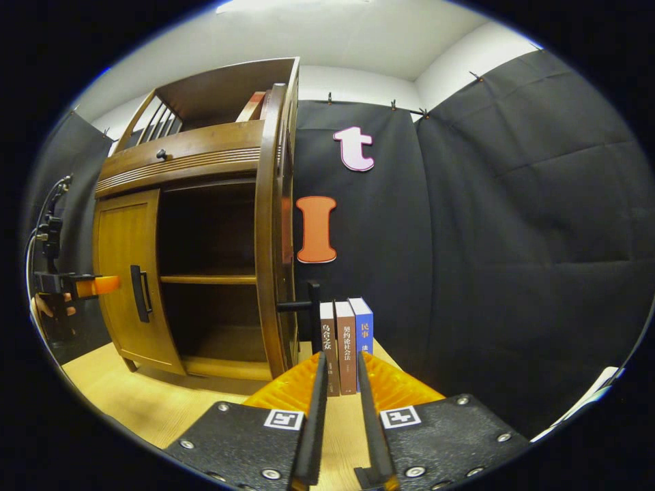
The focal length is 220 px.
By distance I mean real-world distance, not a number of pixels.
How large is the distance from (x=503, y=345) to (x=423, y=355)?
0.51 metres

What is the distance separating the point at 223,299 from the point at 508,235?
3.725 feet

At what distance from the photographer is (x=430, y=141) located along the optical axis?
98.9 centimetres

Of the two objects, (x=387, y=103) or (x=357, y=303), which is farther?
(x=387, y=103)

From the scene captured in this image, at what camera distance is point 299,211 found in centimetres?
98.8

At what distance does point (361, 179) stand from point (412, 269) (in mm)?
556

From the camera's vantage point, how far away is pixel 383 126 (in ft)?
3.48

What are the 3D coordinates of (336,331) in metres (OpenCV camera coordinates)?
(0.019, 0.231, 0.479)

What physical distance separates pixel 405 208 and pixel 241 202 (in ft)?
2.45

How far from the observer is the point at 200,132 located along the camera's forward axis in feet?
1.30

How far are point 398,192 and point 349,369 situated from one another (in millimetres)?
906

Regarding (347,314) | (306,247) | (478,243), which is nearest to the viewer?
(347,314)

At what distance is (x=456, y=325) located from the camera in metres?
0.81

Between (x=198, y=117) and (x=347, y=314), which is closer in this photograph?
(x=347, y=314)

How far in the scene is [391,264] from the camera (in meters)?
0.99

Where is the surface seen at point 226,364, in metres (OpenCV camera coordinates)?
(-0.282, 0.368, 0.472)

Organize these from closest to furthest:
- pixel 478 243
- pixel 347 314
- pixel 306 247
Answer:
pixel 347 314, pixel 478 243, pixel 306 247

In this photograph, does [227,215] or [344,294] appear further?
[344,294]

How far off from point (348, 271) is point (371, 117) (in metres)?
1.01

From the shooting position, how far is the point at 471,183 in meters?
0.77

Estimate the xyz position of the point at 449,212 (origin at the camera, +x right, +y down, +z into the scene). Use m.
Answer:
(0.581, -0.183, 0.922)

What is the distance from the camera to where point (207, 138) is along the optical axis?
0.40m

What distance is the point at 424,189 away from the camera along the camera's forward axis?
3.342 feet
